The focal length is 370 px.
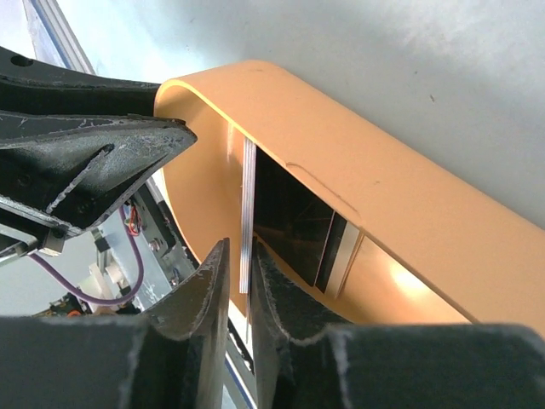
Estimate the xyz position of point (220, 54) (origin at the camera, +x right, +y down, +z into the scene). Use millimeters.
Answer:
(-25, -73, 176)

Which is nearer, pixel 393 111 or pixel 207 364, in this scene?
pixel 207 364

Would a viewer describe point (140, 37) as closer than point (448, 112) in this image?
No

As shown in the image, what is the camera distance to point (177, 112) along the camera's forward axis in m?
0.16

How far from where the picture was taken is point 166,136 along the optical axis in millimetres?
155

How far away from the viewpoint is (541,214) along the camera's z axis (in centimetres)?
9.8

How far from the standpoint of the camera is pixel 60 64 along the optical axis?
43.5 cm

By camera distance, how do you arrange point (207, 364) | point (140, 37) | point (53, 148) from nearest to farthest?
1. point (207, 364)
2. point (53, 148)
3. point (140, 37)

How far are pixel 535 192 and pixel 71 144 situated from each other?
0.531ft

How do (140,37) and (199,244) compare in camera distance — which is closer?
(199,244)

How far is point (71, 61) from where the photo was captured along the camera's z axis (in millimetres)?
409

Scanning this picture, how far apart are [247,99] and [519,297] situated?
0.302 ft

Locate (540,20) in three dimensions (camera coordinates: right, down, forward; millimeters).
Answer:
(57, -39, 82)

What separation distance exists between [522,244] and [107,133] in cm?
14.5

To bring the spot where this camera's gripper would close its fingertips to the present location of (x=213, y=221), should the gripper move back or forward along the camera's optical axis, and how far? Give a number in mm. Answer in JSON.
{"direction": "forward", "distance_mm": 41}

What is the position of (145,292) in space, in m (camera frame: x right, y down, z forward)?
(-0.230, 0.159, 0.643)

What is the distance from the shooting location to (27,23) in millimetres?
511

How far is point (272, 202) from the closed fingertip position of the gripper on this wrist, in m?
0.03

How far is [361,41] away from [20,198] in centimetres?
15.4

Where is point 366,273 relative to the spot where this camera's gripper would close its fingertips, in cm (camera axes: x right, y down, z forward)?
(5.2, 1.1, 0.4)

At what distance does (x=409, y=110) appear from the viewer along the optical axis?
113mm

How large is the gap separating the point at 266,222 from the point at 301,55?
0.233 feet

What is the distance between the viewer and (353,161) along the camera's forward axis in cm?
10.5

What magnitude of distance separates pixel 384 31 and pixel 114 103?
0.387 ft

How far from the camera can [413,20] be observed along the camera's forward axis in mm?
102

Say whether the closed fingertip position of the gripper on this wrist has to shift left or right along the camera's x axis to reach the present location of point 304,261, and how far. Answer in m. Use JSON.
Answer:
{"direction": "right", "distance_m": 0.028}

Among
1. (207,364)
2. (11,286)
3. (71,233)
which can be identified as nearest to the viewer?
(207,364)
